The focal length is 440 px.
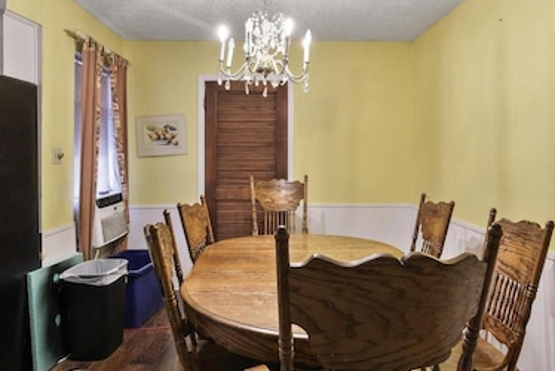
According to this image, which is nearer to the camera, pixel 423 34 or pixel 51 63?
pixel 51 63

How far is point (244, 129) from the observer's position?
4272mm

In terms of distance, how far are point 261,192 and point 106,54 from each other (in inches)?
66.5

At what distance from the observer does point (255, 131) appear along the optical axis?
4.27 m

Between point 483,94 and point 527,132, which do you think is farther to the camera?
point 483,94

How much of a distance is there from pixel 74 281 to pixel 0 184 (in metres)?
0.78

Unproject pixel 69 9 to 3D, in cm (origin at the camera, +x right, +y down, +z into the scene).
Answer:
(-148, -126, 310)

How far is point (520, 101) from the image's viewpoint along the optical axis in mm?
2414

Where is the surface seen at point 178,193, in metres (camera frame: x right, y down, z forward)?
(-0.95, 0.07, 4.31)

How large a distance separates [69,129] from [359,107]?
2553mm

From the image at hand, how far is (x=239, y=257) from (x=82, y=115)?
5.87 feet

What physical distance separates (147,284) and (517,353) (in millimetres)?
2699

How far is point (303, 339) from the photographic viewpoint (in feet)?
4.25

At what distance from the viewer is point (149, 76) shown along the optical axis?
423 cm

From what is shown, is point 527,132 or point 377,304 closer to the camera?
point 377,304

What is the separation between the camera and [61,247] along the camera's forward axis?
3067 millimetres

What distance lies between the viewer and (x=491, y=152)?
274 cm

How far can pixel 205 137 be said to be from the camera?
4255 millimetres

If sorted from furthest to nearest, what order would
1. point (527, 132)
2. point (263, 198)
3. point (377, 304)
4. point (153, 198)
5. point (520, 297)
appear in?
point (153, 198), point (263, 198), point (527, 132), point (520, 297), point (377, 304)

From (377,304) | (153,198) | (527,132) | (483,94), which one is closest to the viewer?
(377,304)

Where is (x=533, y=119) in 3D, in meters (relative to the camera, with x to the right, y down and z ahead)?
(1.37, -0.36, 2.29)

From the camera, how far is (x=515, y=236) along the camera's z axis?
6.13ft

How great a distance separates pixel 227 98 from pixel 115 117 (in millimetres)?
1043
